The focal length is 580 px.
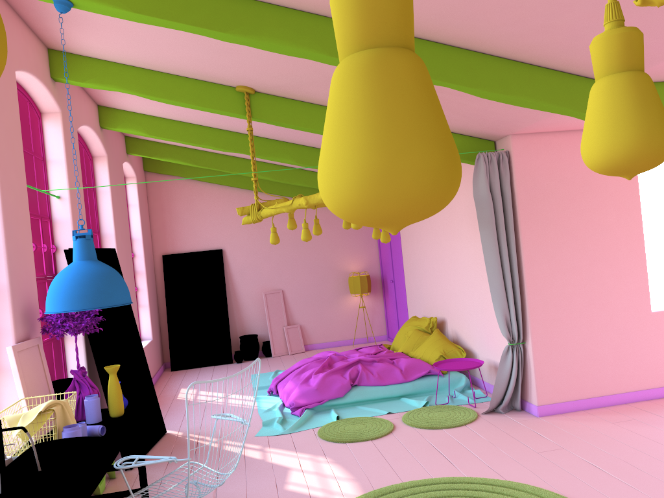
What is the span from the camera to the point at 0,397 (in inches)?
159

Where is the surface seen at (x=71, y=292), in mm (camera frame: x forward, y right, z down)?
(3471, -1575, 224)

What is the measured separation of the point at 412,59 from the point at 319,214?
11.3 meters

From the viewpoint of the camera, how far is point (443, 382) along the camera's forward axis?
286 inches

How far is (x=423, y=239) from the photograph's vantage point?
902 cm

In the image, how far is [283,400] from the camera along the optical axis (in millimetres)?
7419

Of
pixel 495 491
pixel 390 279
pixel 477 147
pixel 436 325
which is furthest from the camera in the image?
pixel 390 279

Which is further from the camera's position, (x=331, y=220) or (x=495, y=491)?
(x=331, y=220)

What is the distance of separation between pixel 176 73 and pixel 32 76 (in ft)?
4.18

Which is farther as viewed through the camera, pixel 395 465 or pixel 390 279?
pixel 390 279

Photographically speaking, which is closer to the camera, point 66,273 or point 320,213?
point 66,273

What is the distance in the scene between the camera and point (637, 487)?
4.13 m

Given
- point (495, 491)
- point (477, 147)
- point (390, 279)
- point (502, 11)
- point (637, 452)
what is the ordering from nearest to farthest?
point (502, 11) < point (495, 491) < point (637, 452) < point (477, 147) < point (390, 279)

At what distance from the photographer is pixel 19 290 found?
421 centimetres

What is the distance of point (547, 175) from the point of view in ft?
19.7

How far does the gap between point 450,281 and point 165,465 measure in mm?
4417

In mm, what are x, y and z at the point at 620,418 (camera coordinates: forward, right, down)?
(5638, 2832, 1597)

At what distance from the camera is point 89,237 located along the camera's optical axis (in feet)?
12.1

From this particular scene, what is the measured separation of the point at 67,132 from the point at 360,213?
6.30m

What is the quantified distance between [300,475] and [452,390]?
9.50ft

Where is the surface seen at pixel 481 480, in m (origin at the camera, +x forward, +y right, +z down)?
(4.39, 1.14, 1.72)

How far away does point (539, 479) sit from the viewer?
4.42m

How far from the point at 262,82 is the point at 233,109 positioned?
1.57ft
